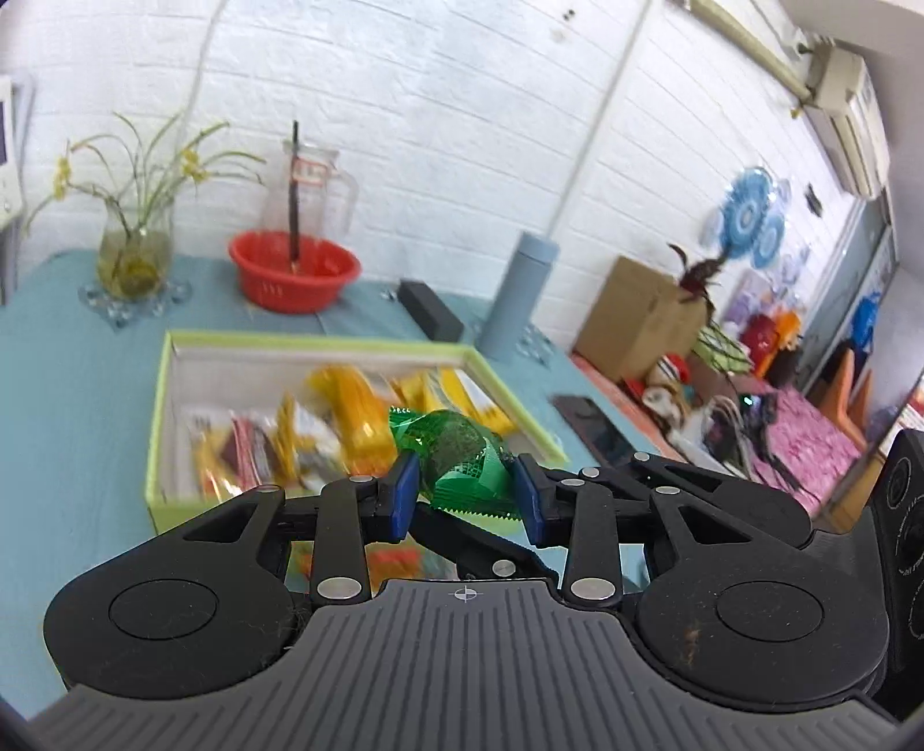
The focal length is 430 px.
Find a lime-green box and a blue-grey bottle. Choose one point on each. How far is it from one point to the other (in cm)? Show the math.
Lime-green box: at (324, 341), depth ≈ 34.4 cm
Blue-grey bottle: at (520, 295), depth ≈ 60.0 cm
Difference across the image ≈ 20.6 cm
Depth difference = 60.0 − 34.4 = 25.6 cm
Distance = √(difference across the image² + depth difference²) = √(20.6² + 25.6²) = 32.9 cm
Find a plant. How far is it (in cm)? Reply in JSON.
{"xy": [136, 249], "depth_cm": 39.9}
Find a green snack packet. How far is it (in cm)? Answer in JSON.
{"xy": [457, 457], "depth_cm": 13.9}
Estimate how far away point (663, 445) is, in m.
0.784
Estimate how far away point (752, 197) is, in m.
1.034
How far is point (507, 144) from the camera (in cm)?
68.2
